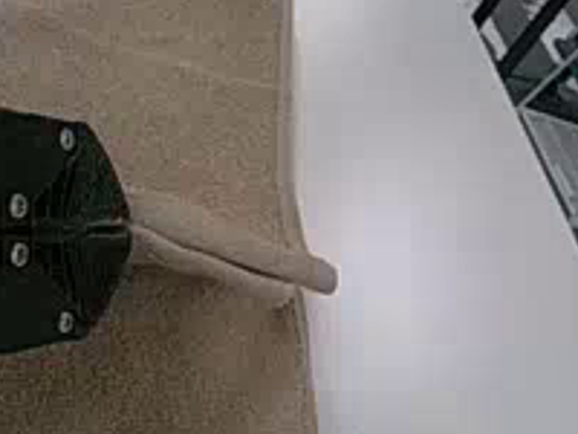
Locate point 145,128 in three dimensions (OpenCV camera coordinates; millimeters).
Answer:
(-74, -46, 338)

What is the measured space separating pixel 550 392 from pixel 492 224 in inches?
4.87

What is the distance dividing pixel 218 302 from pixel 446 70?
0.350 m

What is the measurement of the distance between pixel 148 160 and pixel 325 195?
0.105 m

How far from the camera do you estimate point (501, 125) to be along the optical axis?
51.9 cm

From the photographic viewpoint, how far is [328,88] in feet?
1.470

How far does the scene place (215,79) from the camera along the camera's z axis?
386 mm

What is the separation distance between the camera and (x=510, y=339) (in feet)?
1.178

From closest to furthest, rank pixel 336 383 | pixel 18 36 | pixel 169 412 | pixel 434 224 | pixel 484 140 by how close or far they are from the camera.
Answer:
pixel 169 412
pixel 336 383
pixel 18 36
pixel 434 224
pixel 484 140

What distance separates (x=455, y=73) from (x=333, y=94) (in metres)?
0.158

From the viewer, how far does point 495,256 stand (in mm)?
405

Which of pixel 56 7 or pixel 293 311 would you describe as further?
pixel 56 7

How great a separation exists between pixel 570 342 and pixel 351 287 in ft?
0.513

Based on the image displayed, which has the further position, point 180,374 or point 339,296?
point 339,296

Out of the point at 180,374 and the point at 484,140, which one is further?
the point at 484,140

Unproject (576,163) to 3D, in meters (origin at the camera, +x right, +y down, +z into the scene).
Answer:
(1.034, -0.192, 2.177)

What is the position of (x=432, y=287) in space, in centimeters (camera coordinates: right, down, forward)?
(8.4, 4.1, 36.1)

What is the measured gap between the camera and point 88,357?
246mm

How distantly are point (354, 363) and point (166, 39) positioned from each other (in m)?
0.226

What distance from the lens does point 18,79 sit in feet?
1.052

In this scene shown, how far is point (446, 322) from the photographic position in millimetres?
348

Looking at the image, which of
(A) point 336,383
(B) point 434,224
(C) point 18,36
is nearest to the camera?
(A) point 336,383

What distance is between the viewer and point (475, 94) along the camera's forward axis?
53.8cm
